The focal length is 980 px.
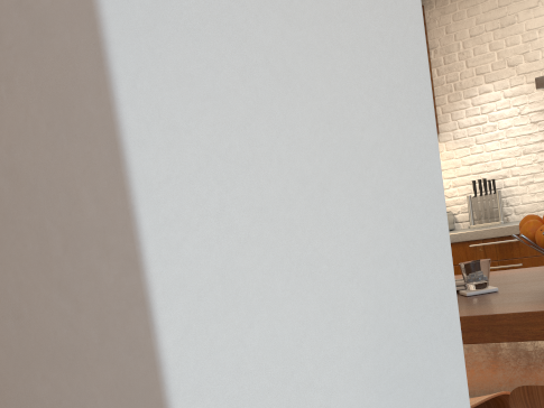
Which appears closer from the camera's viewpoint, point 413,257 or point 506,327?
point 413,257

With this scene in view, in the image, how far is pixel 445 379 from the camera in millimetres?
1068

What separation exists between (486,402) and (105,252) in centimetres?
215

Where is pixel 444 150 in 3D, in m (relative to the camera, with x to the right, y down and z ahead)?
(1.40, -0.40, 8.52)

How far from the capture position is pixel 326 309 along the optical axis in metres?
0.93

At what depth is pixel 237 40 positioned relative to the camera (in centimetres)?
88

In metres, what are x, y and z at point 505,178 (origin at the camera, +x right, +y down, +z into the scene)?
(1.82, -0.17, 8.19)

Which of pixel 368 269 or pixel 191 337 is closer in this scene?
pixel 191 337

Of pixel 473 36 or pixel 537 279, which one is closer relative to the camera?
pixel 537 279

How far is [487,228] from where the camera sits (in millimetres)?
7749

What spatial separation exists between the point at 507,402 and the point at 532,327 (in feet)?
1.32

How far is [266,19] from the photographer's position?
914 millimetres

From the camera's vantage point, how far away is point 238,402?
0.82m

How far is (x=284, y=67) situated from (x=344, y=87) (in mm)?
88

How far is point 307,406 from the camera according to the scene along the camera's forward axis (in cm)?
89

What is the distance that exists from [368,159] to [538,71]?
23.9 ft

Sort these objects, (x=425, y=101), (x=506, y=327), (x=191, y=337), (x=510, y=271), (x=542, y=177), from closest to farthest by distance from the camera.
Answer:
1. (x=191, y=337)
2. (x=425, y=101)
3. (x=506, y=327)
4. (x=510, y=271)
5. (x=542, y=177)

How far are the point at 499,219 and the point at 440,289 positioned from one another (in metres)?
7.22

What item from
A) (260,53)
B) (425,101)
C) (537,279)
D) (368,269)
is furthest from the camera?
(537,279)

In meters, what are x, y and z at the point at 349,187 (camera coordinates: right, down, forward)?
(0.07, -0.01, 0.98)

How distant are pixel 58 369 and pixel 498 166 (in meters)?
7.64

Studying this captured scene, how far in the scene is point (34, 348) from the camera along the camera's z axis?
2.87ft

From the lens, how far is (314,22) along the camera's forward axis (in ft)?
3.17
